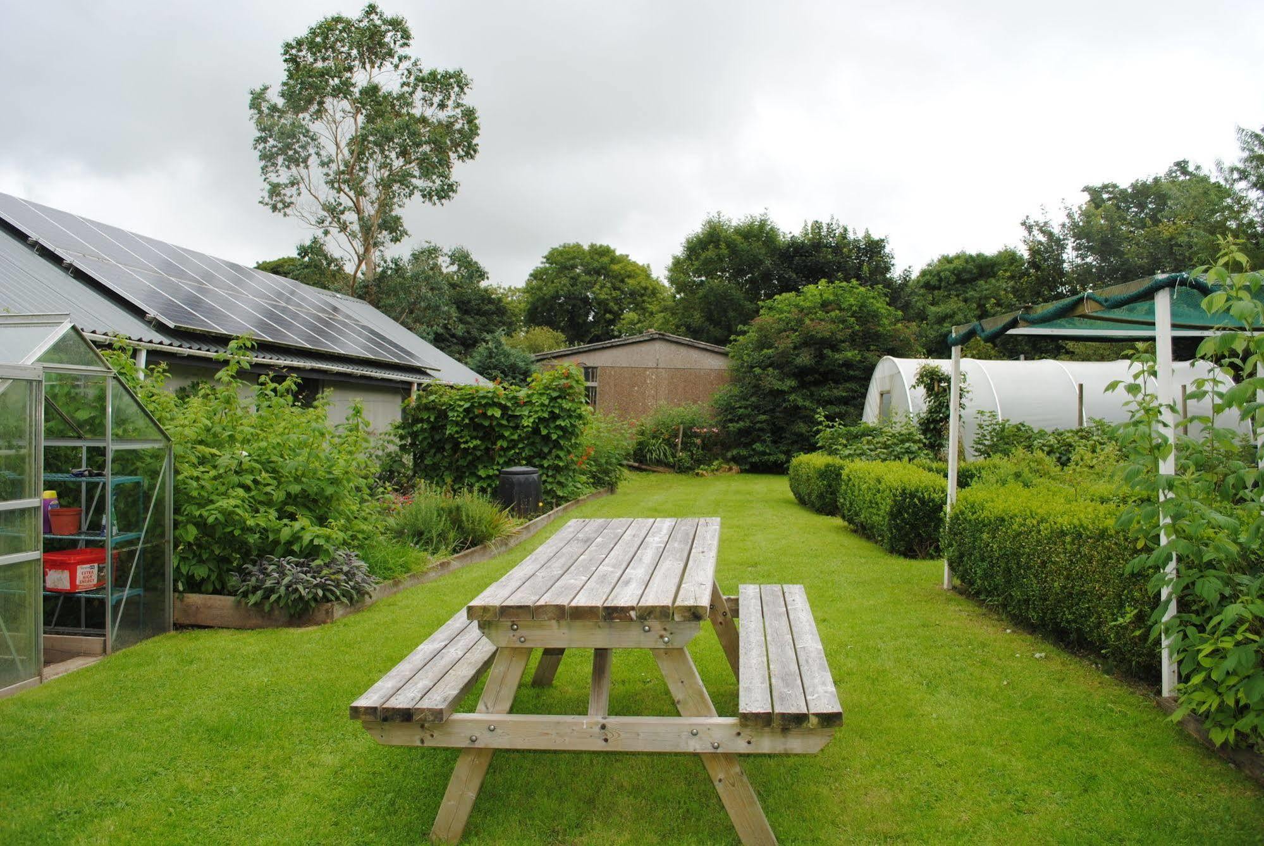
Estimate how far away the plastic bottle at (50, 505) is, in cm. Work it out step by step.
Edge pixels: (50, 489), (50, 534)
Real span ≈ 30.3 cm
Span in the image = 534 - 489 = 45 px
Focal length ≈ 780 px
Depth = focal length · real span / span in the image = 780 · 30.3 / 45 = 525.2 cm
